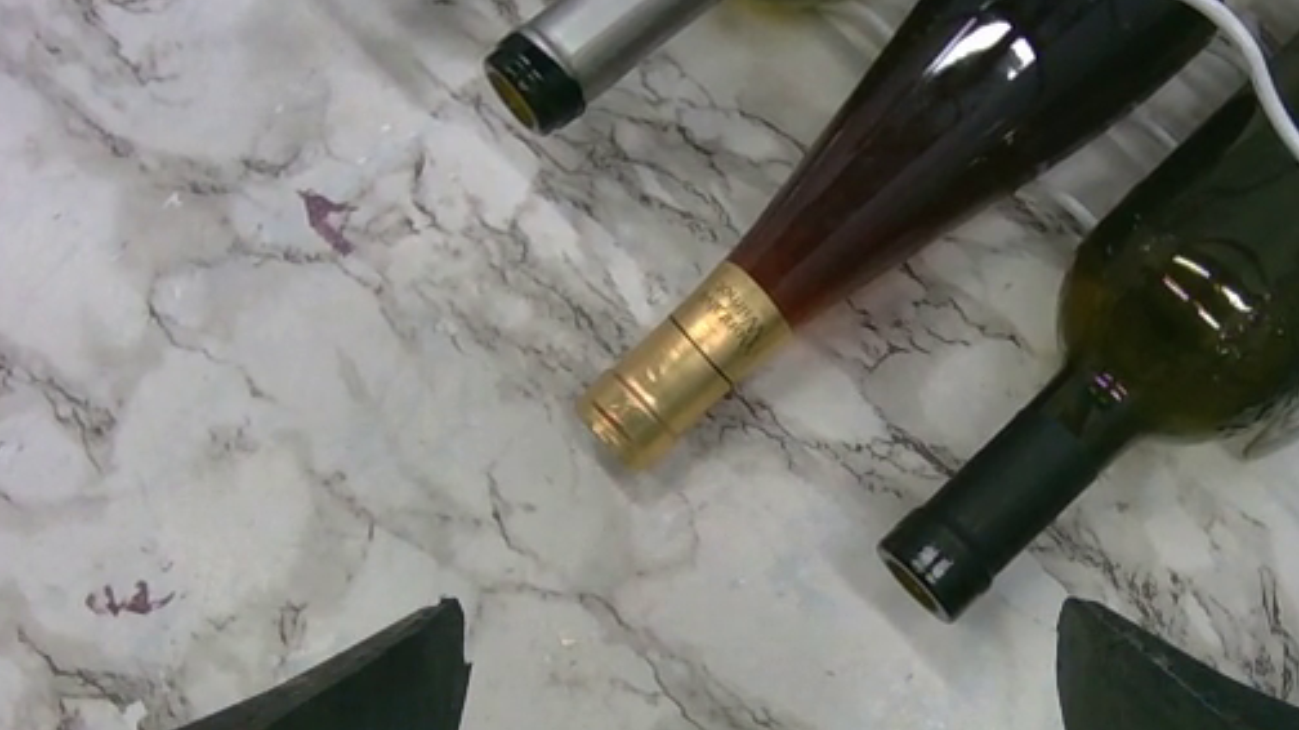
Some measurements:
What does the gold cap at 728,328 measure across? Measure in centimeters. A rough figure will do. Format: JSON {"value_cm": 3}
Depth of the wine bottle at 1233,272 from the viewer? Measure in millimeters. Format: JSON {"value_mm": 265}
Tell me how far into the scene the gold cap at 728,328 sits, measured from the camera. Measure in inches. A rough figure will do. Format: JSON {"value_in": 11}
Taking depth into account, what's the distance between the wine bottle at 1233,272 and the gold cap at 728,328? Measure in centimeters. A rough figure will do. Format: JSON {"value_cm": 14}
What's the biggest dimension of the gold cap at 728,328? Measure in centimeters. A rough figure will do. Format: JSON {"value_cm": 6}
